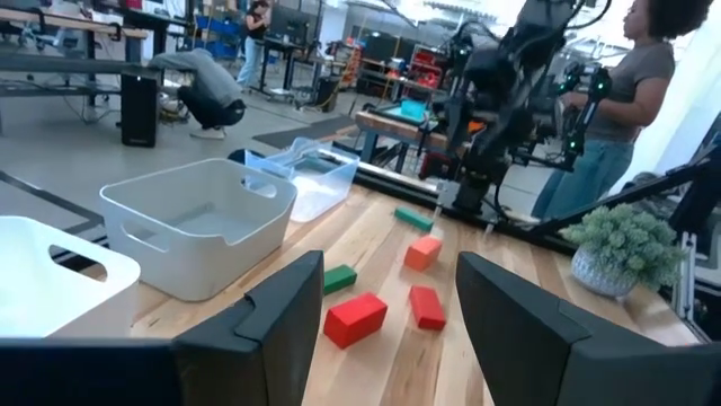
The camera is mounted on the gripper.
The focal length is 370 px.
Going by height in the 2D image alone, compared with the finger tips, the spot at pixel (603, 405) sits lower.
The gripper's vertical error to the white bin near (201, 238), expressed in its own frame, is 8 centimeters down.
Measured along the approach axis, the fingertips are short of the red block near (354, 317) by 20 centimeters.
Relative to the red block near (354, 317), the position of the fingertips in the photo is higher.
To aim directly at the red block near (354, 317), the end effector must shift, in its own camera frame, down.
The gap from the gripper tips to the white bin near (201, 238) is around 26 centimeters.
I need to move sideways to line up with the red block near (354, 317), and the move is 2 centimeters left.
